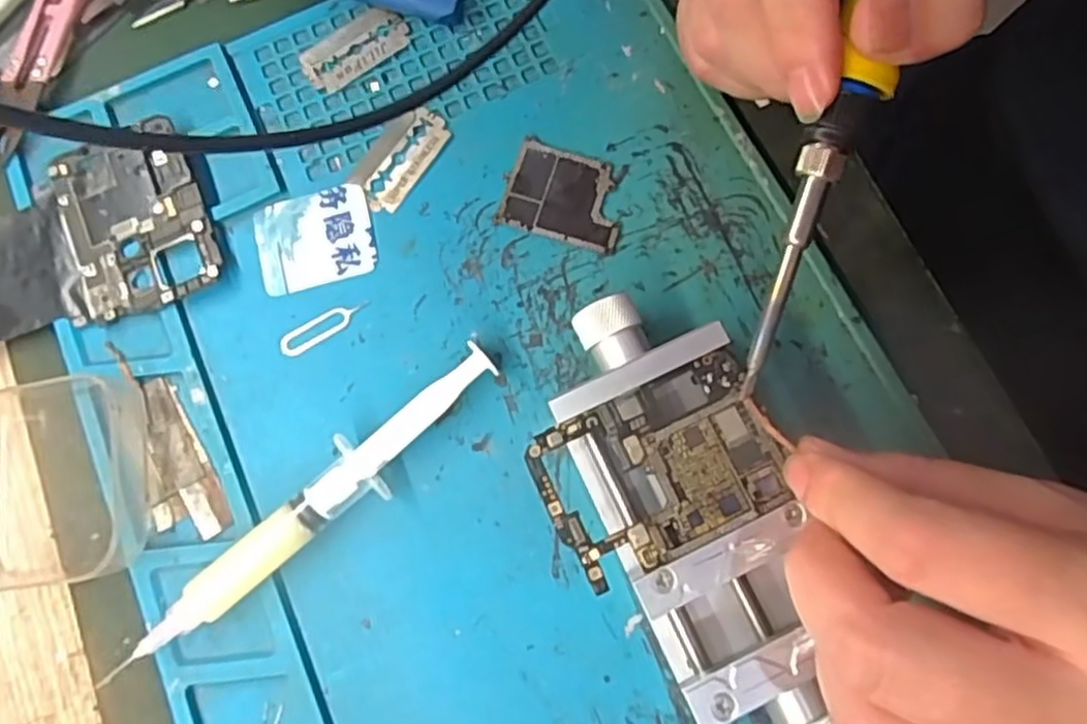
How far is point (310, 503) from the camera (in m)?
0.225
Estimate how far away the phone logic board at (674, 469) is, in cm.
21.0
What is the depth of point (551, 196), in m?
0.261
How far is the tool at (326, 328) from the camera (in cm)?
25.3
